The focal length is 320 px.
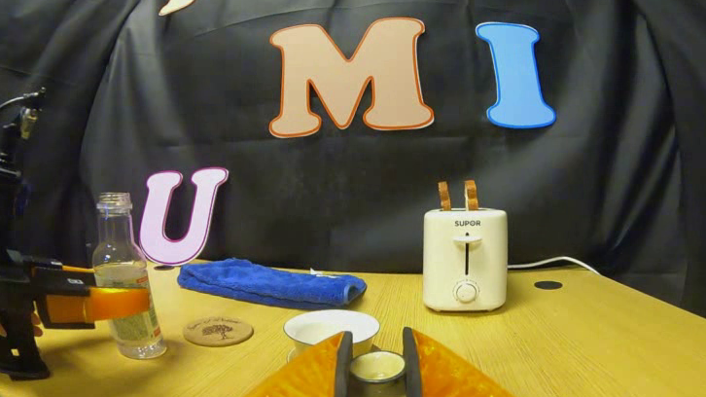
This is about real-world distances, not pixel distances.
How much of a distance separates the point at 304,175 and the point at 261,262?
0.290 meters

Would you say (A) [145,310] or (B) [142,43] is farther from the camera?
(B) [142,43]

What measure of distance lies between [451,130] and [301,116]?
349 mm

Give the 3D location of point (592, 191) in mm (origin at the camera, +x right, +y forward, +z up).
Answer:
(536, 557, 19)

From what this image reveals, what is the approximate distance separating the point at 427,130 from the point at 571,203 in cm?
38.0

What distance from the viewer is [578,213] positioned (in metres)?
0.573

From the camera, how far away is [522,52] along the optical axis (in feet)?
1.988

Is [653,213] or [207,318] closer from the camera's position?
[207,318]

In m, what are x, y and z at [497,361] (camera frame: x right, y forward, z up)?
(0.148, 0.265, -0.197)

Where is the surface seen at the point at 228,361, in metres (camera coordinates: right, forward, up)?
(-0.142, 0.283, -0.200)

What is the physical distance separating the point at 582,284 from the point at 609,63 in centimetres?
61.3

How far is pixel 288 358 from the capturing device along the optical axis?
0.986ft

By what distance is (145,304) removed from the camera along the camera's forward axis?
265 millimetres

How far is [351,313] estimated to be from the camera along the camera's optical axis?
30.2 cm

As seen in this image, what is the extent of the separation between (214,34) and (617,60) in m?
1.127

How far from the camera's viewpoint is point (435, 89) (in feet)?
2.152

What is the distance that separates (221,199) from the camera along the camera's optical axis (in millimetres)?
779

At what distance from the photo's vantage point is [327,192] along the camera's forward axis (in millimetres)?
734

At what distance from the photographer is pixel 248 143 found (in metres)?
0.756

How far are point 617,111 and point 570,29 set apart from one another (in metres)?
0.291

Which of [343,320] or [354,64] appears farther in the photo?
[354,64]

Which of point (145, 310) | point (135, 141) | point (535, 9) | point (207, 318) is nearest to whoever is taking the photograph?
point (145, 310)

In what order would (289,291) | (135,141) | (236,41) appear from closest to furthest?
(289,291)
(236,41)
(135,141)
